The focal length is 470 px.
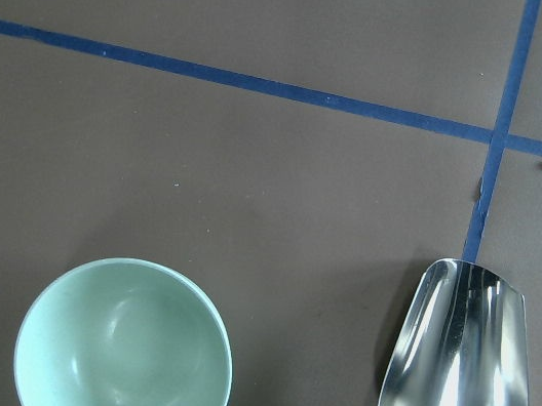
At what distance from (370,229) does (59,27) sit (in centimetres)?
26.8

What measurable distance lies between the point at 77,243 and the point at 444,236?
0.870 feet

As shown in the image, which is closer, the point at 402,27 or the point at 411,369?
the point at 411,369

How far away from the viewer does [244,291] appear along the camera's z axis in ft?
1.127

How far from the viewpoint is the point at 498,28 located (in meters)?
0.329

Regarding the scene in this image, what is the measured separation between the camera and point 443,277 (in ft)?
1.048

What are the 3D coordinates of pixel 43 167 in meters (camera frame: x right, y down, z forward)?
(-0.166, -0.026, 0.353)

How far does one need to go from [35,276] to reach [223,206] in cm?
14.8

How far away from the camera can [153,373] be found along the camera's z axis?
13.59 inches

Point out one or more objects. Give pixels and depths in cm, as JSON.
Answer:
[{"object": "metal scoop", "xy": [457, 371], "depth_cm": 30.9}]

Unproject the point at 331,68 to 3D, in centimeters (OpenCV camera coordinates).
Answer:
(4.3, -9.6, 33.7)

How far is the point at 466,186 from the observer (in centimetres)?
33.0

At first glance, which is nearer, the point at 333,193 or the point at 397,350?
the point at 397,350

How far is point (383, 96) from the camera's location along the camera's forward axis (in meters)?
0.335

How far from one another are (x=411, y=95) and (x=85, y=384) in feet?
1.010

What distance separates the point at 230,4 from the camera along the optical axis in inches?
13.48

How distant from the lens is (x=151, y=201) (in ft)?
1.141

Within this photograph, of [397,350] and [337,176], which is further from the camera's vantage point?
[337,176]
